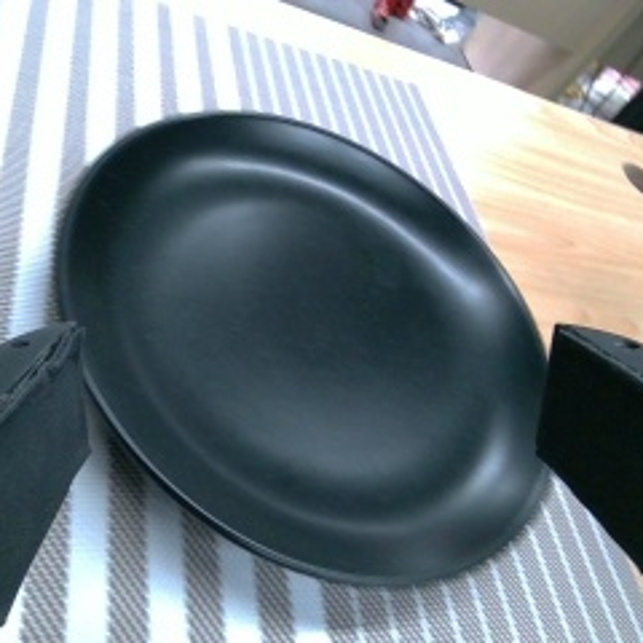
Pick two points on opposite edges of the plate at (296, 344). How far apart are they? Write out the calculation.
Actual size ≈ 19.9 cm
Edge pixels: (111, 148), (505, 542)
Size in pixels = √((505 − 111)² + (542 − 148)²) = 557 px
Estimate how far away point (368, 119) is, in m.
0.367
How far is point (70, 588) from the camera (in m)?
0.160
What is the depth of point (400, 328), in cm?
26.4
